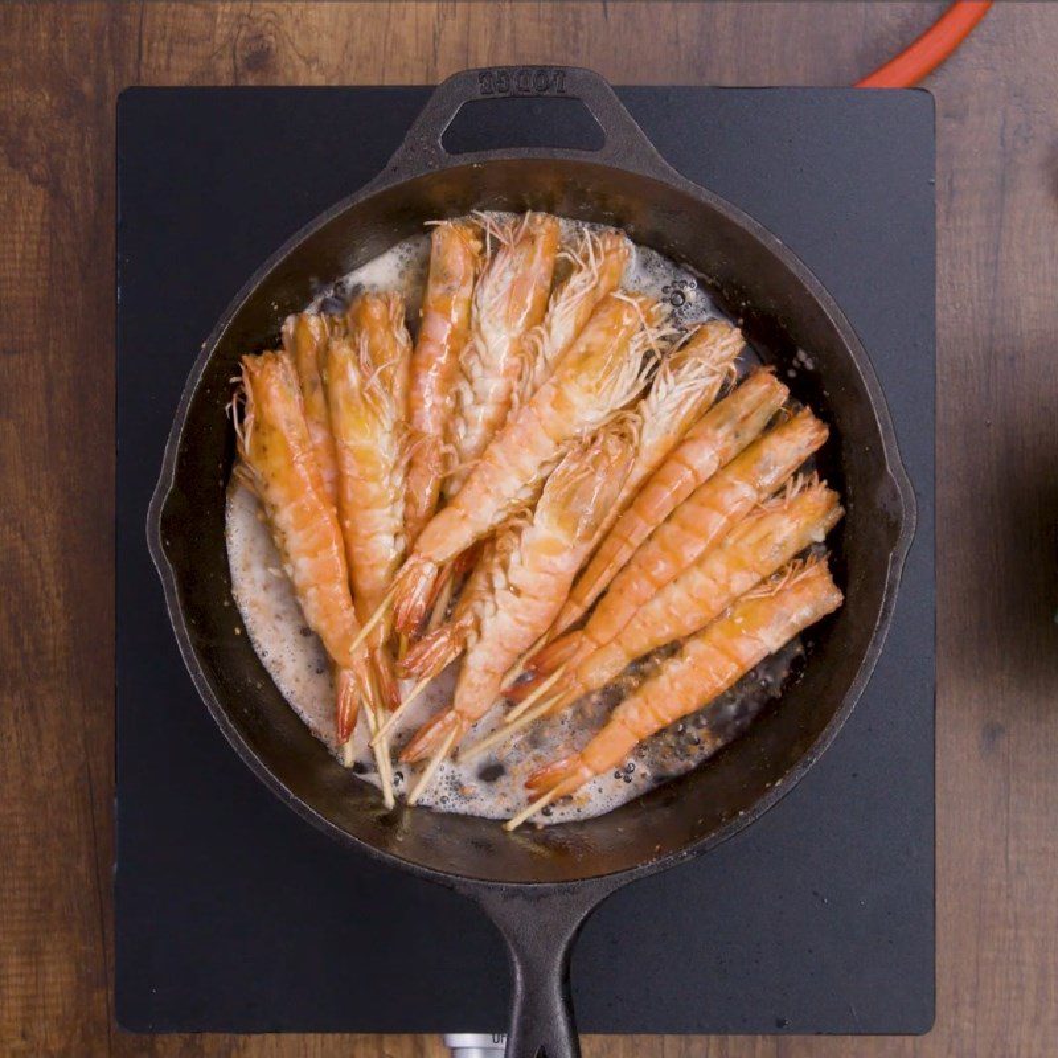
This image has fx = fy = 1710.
- Depth estimate for the wooden skewer near (381, 757), please. No need to be exact. Write numbers in words.
- six hundred six millimetres
- Looking at this photo, what's the depth of the black induction cooktop? No need to be exact. Write numbers in words.
- six hundred forty millimetres
- What's the camera depth reading for the shrimp near (369, 456)? No need to be exact. Write numbers in words.
- six hundred six millimetres
- Point (661, 245) is how far from the camera? No need to be exact. Write numbers in words.
- six hundred thirty-five millimetres
- Kindly provide the distance between the black induction cooktop near (386, 927) and the shrimp near (369, 456). No need to be exact. Write numbers in words.
- one hundred seventy-eight millimetres
- Check: point (548, 183) nearer than 920 millimetres to camera? Yes or no?
- yes
- What distance is there between point (418, 802) and the wooden skewer near (381, 757)? No need to be exact. Write numbers in words.
- thirty-one millimetres
